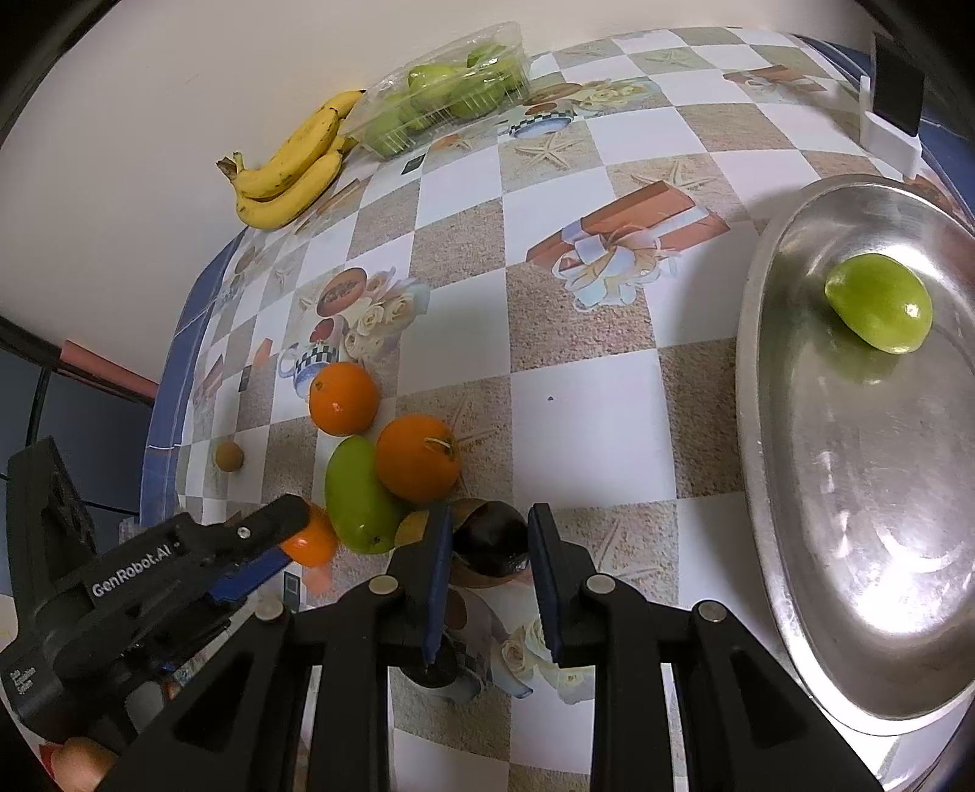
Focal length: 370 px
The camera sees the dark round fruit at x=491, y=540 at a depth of 118 mm.
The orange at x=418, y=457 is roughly 35 mm across.
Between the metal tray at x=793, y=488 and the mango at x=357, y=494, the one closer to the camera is the metal tray.
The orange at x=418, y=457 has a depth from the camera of 145 mm.
